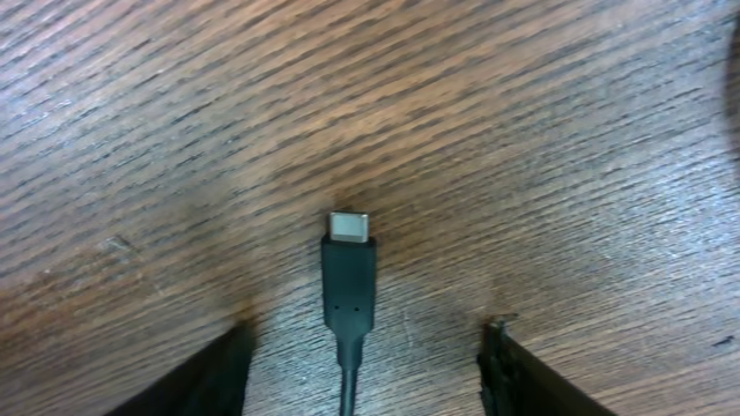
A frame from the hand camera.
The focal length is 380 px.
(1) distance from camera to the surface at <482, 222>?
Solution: roughly 86 millimetres
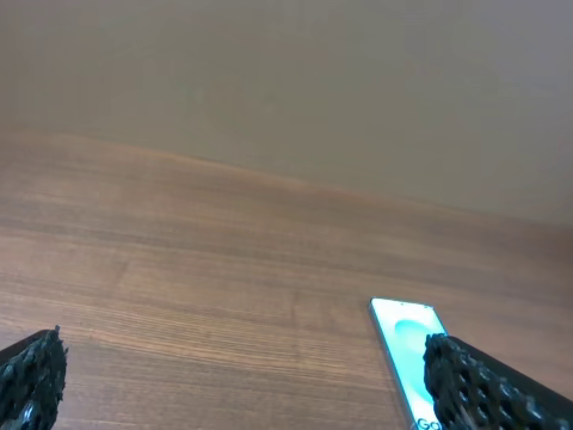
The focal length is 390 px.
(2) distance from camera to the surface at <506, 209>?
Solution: roughly 714 millimetres
